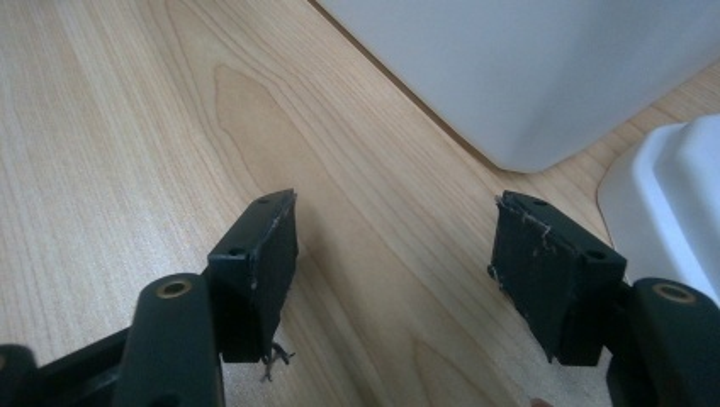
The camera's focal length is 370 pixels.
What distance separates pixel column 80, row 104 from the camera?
~14 centimetres

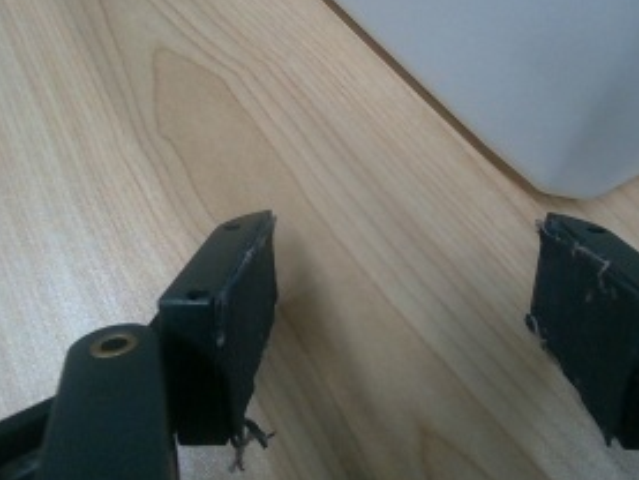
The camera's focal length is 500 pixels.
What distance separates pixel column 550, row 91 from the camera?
~9 centimetres

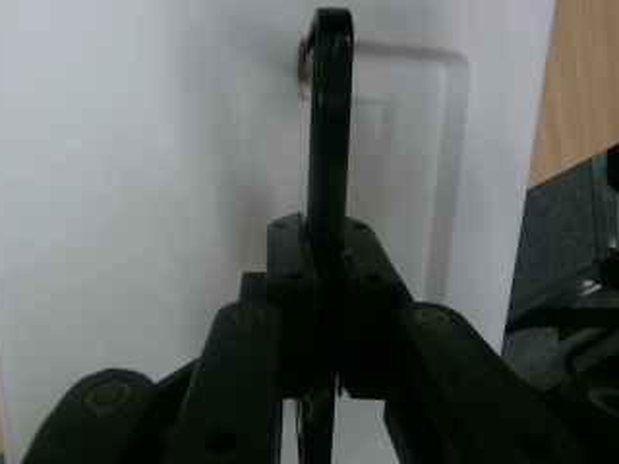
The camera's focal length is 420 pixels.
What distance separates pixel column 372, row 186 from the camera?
~22 centimetres

